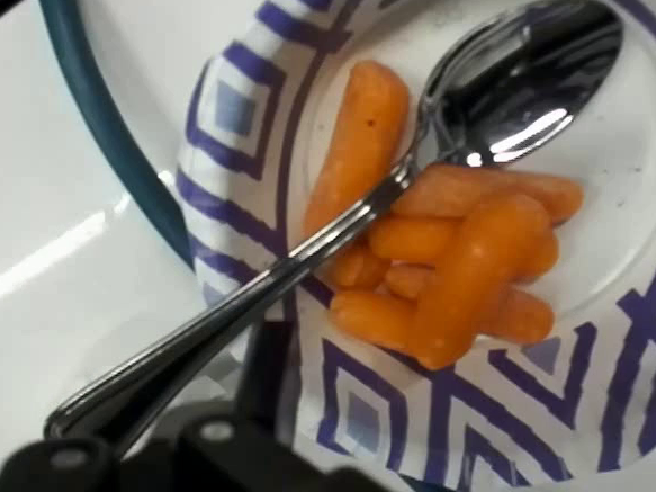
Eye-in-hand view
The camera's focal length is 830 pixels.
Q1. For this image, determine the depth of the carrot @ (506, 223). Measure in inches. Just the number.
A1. 7.9

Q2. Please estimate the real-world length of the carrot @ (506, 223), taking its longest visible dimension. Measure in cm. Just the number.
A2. 4.9

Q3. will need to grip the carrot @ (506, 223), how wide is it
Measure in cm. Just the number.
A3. 1.9

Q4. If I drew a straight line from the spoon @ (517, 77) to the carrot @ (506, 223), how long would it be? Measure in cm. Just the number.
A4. 3.6

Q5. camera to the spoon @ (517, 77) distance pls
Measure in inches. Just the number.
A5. 8.0

